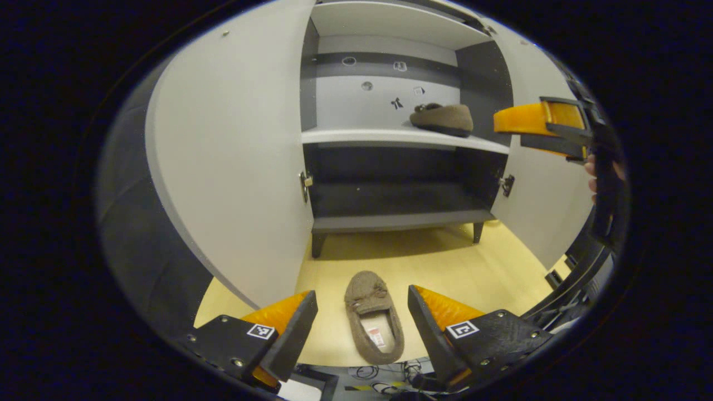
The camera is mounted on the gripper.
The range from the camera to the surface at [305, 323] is 4.0 inches.
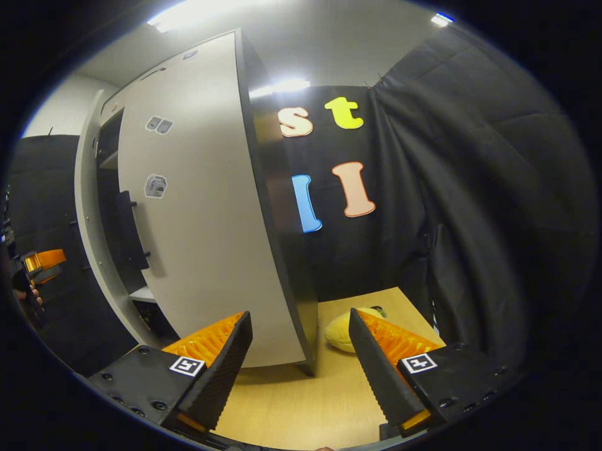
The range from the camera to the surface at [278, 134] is 19.6 inches.
